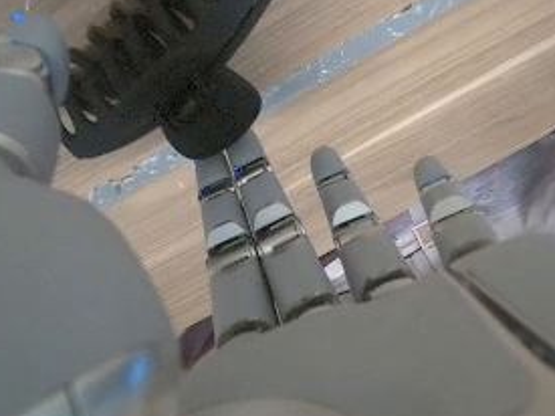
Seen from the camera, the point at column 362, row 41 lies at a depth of 23.3 cm.
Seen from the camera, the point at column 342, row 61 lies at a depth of 24.0 cm.
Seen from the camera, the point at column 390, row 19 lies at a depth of 22.6 cm.
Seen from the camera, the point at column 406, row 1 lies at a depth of 22.1 cm.
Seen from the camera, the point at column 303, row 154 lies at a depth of 30.2 cm.
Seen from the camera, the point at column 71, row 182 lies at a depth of 23.6 cm.
